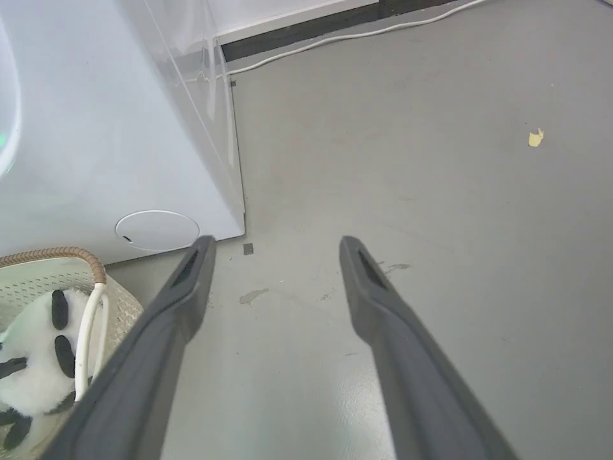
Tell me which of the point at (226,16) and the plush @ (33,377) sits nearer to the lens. the plush @ (33,377)
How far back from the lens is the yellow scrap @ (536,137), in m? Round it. approx. 0.62 metres
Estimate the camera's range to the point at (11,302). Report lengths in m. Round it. approx. 0.45 metres
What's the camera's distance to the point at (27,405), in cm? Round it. approx. 35 centimetres
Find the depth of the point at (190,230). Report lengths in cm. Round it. approx. 48 centimetres
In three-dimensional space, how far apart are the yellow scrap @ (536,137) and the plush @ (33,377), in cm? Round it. approx. 89 centimetres
